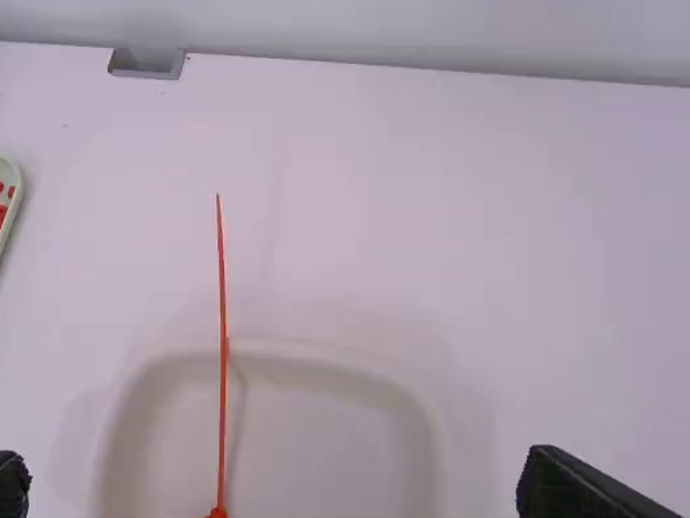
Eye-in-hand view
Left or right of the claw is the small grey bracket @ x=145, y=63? That's left.
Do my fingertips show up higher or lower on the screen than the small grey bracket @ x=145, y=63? The fingertips are lower in the photo.
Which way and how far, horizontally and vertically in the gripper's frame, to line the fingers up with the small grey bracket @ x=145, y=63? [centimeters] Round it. Move the gripper 11 cm to the left and 5 cm up.
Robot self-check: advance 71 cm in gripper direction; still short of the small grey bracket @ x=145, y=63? no
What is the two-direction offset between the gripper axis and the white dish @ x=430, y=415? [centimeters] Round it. To line the gripper up with the white dish @ x=430, y=415 in its own frame, it should move 8 cm to the right and 11 cm down.
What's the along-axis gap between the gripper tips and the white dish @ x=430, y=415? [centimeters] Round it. 16 cm more.
